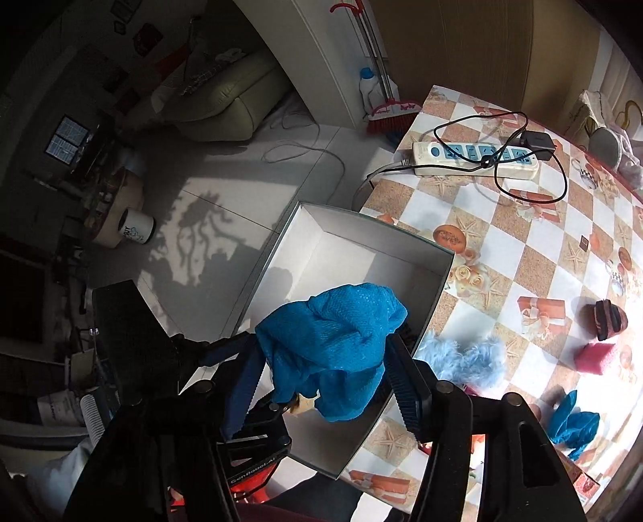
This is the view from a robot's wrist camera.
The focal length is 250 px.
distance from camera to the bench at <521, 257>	28 centimetres.
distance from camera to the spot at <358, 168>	105 centimetres.
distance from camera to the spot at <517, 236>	29 centimetres.
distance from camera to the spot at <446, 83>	67 centimetres.
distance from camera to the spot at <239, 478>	10 centimetres.
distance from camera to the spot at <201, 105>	99 centimetres.
